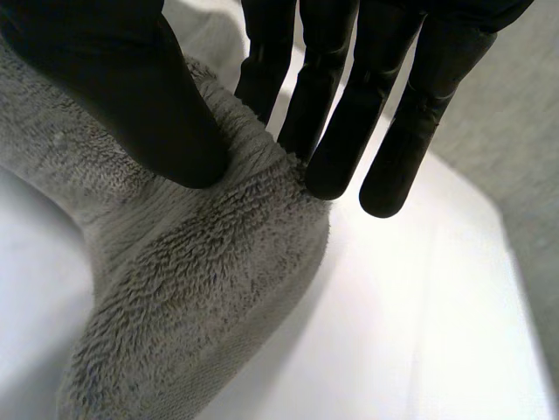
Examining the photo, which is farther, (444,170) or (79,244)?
(444,170)

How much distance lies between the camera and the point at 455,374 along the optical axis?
236 mm

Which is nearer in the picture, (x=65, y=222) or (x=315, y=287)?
(x=65, y=222)

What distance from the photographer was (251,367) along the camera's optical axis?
16.9cm

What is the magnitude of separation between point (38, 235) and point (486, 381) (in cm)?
30.2

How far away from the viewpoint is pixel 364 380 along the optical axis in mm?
197

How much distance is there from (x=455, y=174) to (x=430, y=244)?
31.7 cm

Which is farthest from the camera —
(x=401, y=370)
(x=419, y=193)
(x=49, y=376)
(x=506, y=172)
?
(x=506, y=172)

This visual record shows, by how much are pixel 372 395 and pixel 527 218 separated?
1.867 ft

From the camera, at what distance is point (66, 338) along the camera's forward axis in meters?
0.138

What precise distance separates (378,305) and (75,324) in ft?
0.617

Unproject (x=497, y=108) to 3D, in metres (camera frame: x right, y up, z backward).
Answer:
(0.358, 0.160, -0.552)

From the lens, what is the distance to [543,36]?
0.493 meters

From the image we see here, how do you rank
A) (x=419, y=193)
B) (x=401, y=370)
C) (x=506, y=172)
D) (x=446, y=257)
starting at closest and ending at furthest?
(x=401, y=370) → (x=446, y=257) → (x=419, y=193) → (x=506, y=172)

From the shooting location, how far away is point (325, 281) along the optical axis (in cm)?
23.4

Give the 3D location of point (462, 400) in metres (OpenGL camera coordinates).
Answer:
(0.122, -0.127, -0.224)

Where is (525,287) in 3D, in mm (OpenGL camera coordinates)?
(475, -153, -650)

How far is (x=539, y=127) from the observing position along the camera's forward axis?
539mm

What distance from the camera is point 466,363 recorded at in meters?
0.251

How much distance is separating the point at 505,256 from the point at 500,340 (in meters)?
0.186

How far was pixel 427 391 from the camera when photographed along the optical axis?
0.214 meters

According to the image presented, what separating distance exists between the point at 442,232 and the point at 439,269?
0.079 m

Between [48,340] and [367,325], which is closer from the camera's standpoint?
[48,340]
